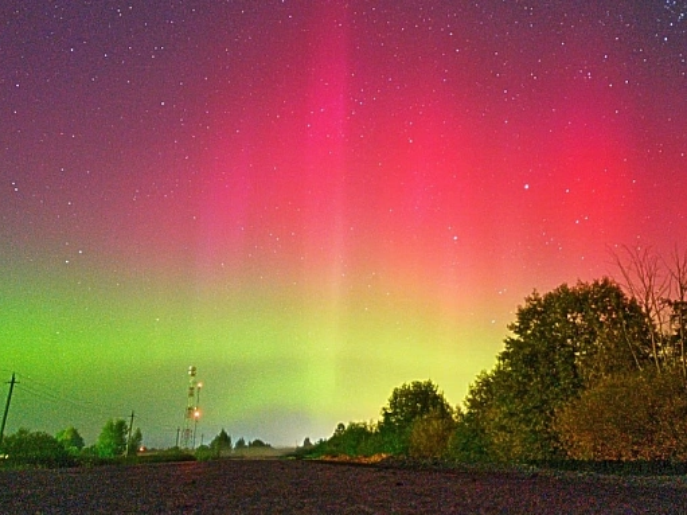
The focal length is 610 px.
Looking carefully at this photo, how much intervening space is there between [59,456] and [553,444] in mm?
34011

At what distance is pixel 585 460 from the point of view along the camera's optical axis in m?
18.6

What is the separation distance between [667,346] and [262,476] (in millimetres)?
14490

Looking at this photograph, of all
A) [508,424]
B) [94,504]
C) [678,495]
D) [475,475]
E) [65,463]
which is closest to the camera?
[94,504]

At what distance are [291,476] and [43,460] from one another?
29.1 m

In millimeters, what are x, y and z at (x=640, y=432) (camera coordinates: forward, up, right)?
(16350, -4886, 8296)

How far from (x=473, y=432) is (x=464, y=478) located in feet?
58.6

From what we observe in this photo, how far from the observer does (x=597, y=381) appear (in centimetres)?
2153

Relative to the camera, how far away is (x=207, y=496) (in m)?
8.54

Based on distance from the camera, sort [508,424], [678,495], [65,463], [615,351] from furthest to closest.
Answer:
[65,463] > [508,424] > [615,351] > [678,495]

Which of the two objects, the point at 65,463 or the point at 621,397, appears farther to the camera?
the point at 65,463

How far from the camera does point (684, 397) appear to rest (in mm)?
15439

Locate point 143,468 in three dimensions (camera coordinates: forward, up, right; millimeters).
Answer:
(21532, -7244, -6809)

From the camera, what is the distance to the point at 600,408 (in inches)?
690

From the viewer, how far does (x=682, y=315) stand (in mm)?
19628

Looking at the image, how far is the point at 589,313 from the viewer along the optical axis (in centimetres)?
2556

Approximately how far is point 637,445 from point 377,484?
924cm

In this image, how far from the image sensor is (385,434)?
5870 centimetres

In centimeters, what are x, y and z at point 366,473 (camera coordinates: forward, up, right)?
(1596, -568, 62)

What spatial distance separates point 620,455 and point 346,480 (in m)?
9.11

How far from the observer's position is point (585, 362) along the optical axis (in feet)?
78.0

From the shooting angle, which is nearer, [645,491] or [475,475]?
[645,491]

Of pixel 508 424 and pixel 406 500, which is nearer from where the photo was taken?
pixel 406 500
